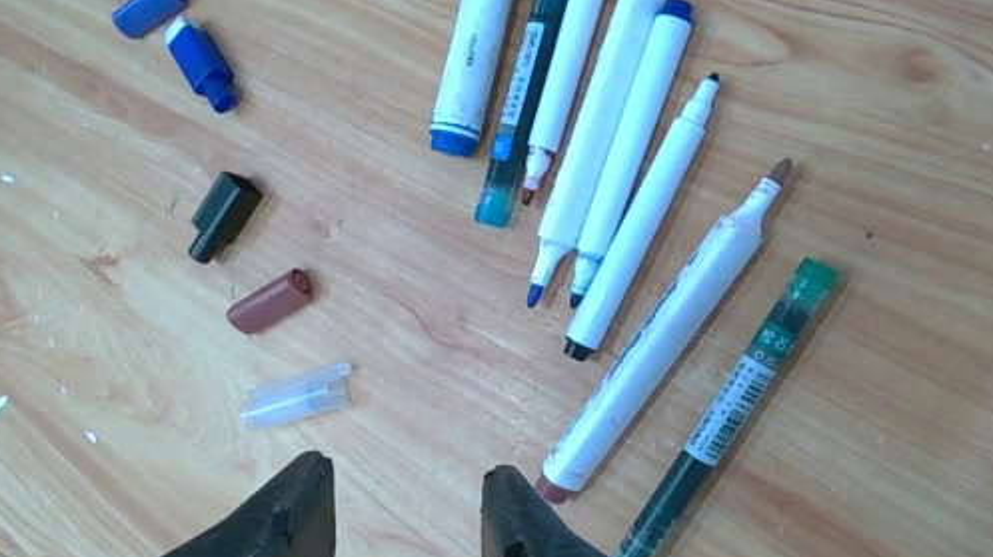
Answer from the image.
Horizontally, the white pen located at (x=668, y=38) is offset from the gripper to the right.
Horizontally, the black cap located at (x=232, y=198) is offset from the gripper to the left.
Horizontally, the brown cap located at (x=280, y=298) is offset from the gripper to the left.
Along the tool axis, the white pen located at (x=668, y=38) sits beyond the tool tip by 13.3 cm.
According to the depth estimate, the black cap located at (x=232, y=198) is 29.8 cm from the camera.
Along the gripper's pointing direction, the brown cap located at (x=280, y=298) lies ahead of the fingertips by 12.7 cm.
